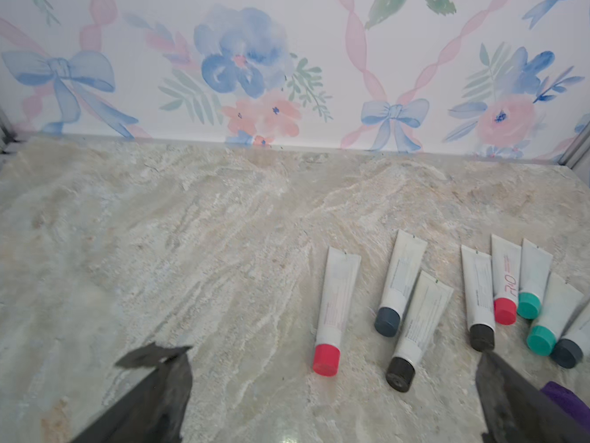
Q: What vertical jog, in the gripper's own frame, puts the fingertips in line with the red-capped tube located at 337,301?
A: Down: 16.9 cm
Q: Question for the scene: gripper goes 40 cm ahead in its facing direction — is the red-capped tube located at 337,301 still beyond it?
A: No
